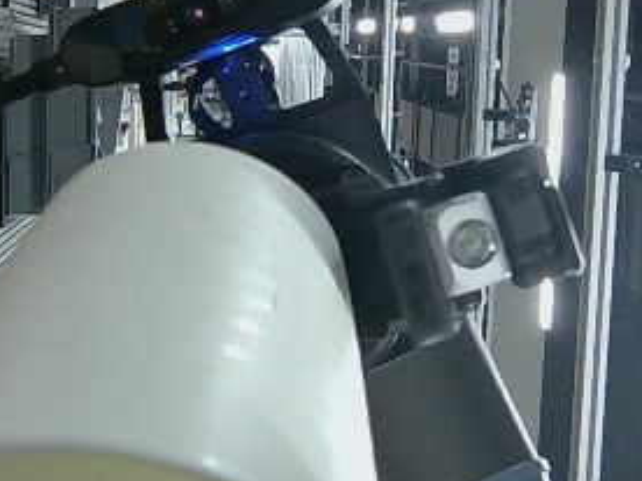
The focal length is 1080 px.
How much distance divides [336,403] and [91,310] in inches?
1.46

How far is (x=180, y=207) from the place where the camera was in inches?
7.25

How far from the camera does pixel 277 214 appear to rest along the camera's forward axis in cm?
19.8

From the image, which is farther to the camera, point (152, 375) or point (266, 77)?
point (266, 77)

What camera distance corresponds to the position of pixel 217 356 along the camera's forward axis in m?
0.145

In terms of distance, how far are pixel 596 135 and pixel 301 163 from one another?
1.180 m

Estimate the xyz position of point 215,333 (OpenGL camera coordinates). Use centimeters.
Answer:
(-1.5, -1.3, -15.0)

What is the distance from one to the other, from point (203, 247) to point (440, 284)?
0.215ft

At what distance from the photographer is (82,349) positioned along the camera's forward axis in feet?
0.463

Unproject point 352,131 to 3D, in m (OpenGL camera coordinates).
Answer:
(0.009, 0.031, -0.309)

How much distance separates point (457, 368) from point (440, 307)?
0.186 metres

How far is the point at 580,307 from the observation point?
4.742ft

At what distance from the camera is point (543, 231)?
21.8cm

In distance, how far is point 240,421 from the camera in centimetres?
13.5

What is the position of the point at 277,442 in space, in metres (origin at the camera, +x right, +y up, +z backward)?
(-0.005, -0.025, -0.135)

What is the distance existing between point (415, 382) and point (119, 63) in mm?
170

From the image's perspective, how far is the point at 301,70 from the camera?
0.313 metres

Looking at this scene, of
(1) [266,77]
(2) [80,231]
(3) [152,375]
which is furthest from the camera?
(1) [266,77]

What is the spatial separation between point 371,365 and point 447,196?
0.045 m

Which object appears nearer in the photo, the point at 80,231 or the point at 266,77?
the point at 80,231

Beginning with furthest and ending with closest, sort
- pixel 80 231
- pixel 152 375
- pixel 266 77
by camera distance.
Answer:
pixel 266 77 > pixel 80 231 > pixel 152 375

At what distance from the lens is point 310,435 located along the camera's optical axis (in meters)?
0.142
